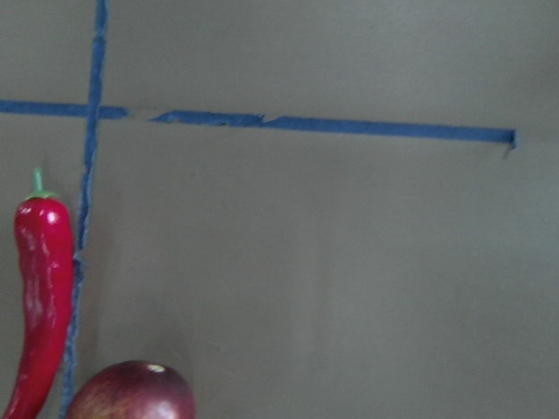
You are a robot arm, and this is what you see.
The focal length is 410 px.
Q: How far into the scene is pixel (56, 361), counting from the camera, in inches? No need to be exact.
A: about 12 inches
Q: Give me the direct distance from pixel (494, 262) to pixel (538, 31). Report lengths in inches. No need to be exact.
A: about 7 inches
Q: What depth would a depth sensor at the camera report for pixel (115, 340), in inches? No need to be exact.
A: about 12 inches
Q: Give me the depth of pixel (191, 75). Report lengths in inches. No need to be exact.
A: about 12 inches
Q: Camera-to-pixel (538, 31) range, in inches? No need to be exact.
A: about 12 inches
